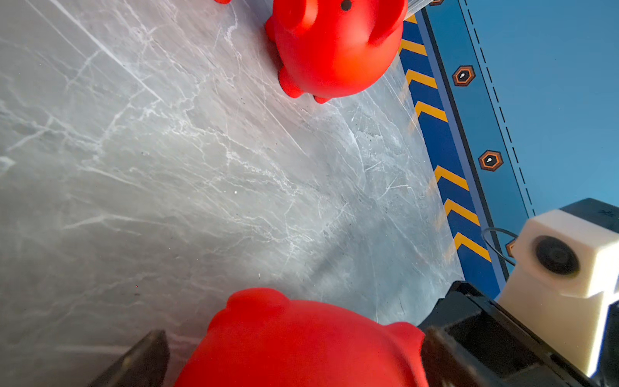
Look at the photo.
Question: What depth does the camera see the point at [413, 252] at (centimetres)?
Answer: About 39.4 centimetres.

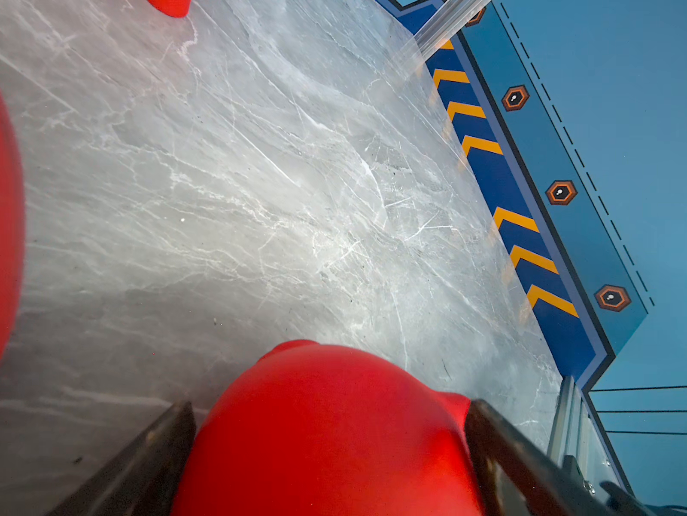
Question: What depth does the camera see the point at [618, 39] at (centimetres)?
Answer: About 49.3 centimetres.

